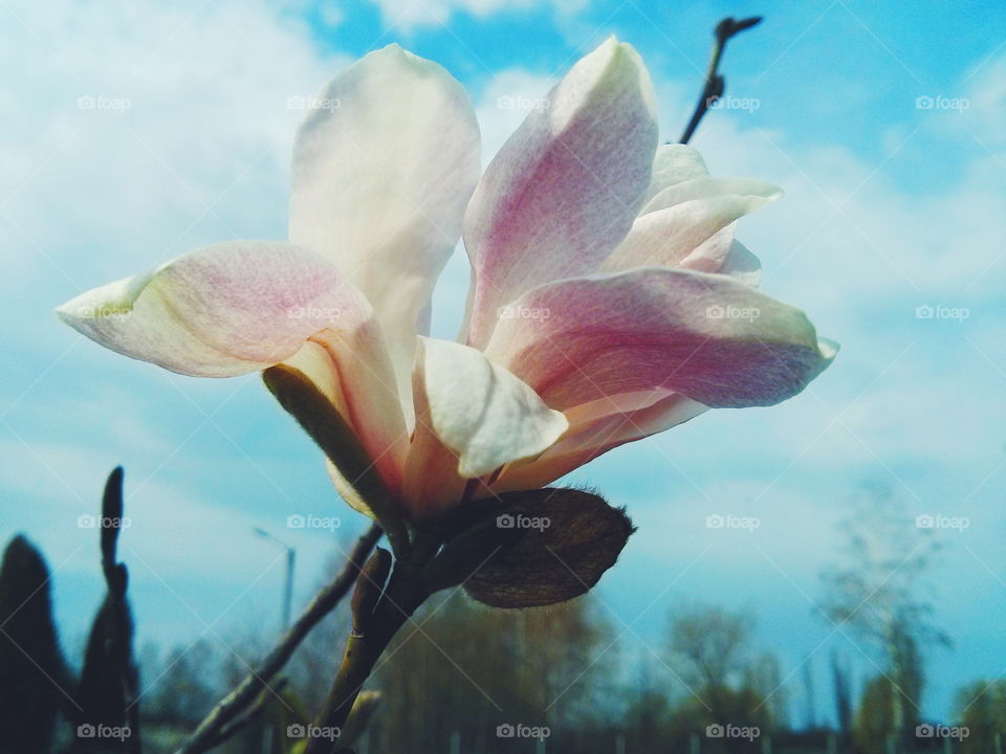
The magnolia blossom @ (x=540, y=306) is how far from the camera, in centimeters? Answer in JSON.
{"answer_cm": 21.0}
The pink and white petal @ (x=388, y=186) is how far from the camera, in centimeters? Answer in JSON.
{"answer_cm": 23.0}
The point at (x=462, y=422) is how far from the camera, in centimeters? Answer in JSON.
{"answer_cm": 19.0}
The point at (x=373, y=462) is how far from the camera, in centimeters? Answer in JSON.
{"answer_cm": 22.2}
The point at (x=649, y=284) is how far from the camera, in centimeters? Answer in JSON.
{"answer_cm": 20.0}
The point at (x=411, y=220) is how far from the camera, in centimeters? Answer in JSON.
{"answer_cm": 23.2}
